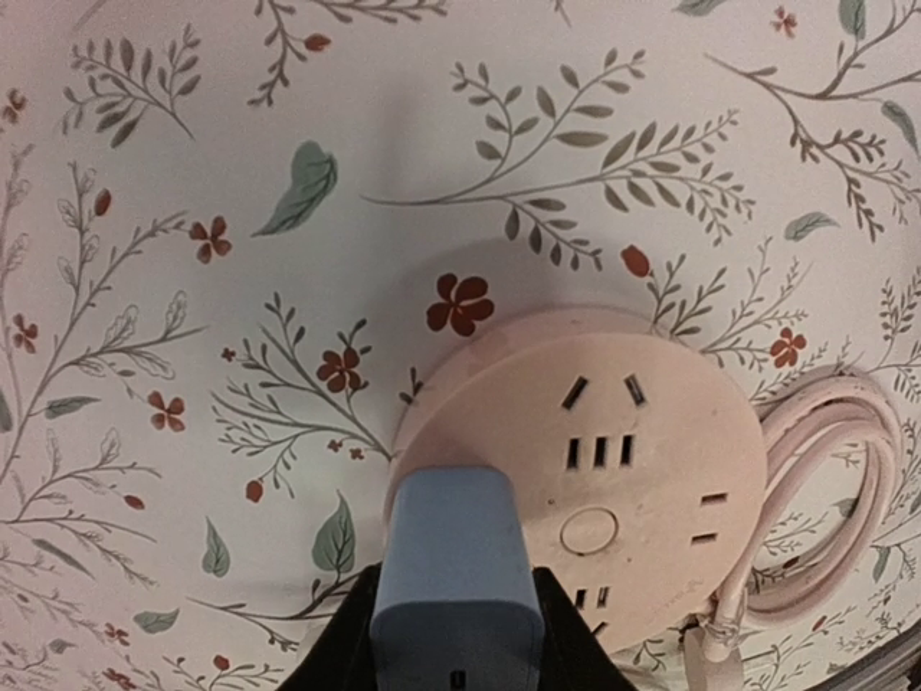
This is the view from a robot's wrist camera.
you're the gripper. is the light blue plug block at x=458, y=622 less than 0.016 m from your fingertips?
No

